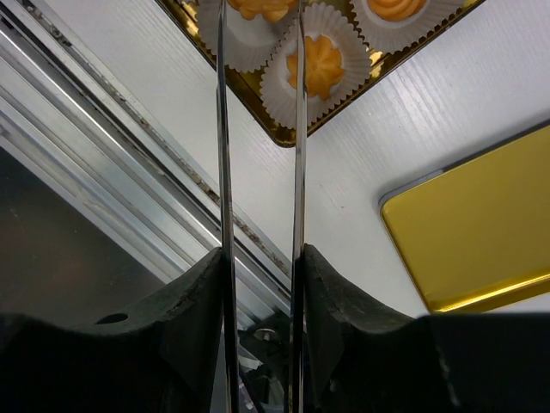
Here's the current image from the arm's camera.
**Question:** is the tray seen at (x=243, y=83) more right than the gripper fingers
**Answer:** Nope

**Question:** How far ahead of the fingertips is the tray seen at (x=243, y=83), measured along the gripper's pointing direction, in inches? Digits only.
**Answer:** 5.4

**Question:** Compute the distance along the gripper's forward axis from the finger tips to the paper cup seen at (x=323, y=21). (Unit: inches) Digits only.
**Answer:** 6.2

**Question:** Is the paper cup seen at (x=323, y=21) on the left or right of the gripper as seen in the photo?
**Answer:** right

